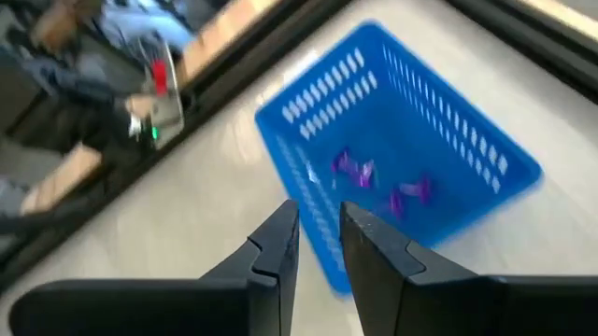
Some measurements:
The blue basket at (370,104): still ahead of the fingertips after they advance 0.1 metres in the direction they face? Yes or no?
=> Yes.
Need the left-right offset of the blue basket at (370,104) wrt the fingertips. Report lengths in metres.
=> right: 0.051
